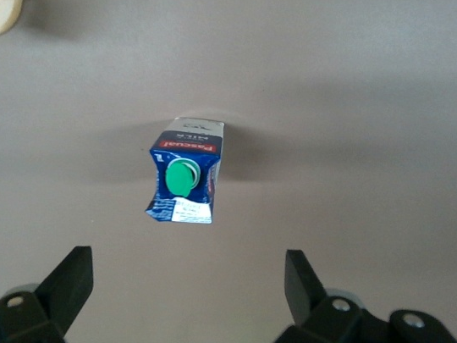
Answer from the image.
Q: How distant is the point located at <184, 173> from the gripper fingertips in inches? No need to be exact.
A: Measured from the fingertips, the point located at <184, 173> is 6 inches away.
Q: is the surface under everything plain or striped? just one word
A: plain
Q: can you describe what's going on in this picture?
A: a small blue and white carton with a round green cap sits on a plain greyish surface. two black gripper fingers poke in from the bottom corners, and a bit of a pale, cream-coloured object shows at the top left edge.
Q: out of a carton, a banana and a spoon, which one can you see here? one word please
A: carton
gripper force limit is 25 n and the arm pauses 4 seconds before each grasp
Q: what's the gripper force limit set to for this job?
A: the gripper force limit is 25 n.
